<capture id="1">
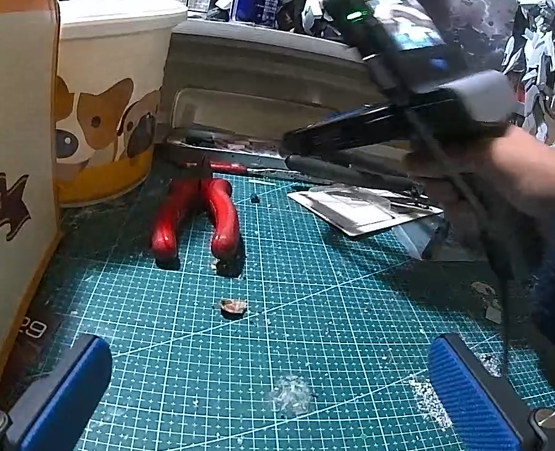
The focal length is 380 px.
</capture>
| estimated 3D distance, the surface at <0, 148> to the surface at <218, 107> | 12 inches |
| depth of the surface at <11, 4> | 4 inches |
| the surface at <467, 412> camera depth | 3 inches |
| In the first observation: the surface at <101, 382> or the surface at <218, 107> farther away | the surface at <218, 107> |
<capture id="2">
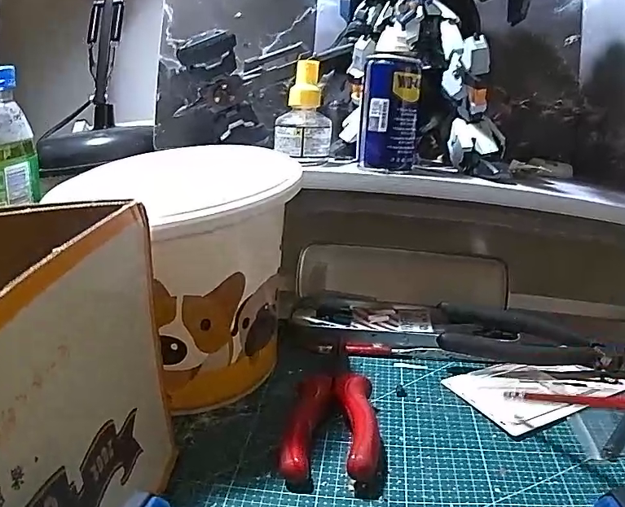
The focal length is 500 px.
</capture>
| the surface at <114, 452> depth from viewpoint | 7 inches |
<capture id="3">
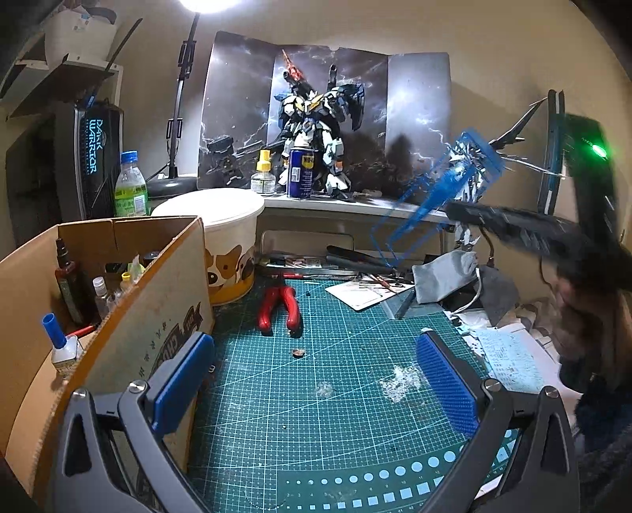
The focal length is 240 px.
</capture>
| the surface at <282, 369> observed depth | 10 inches |
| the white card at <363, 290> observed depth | 17 inches |
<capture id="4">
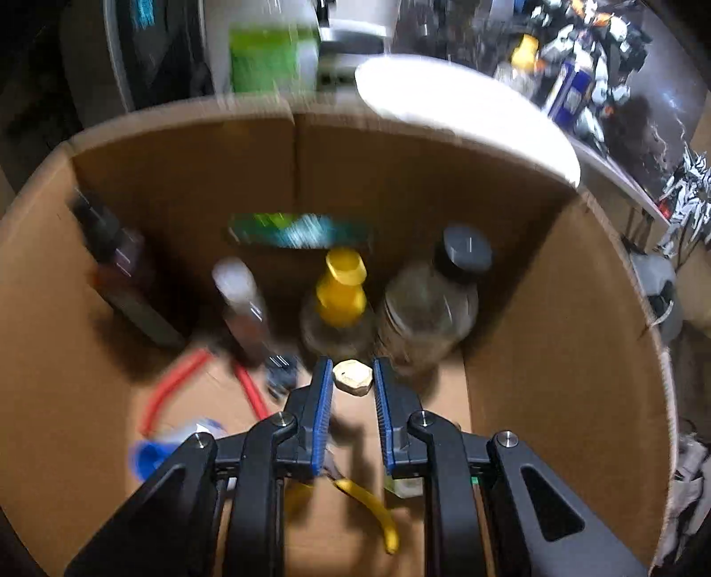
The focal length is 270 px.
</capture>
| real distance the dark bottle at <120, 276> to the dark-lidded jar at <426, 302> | 6 inches |
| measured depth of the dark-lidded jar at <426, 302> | 5 inches |
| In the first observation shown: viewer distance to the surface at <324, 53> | 13 inches |
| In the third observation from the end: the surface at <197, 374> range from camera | 12 inches |
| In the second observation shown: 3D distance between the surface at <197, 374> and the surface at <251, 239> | 4 inches |
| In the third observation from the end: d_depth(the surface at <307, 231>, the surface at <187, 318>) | 8 inches |
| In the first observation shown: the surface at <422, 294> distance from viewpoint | 10 inches |
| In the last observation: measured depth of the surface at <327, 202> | 5 inches |
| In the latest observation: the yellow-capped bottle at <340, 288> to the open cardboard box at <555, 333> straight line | 4 inches |
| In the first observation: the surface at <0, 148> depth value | 5 inches |
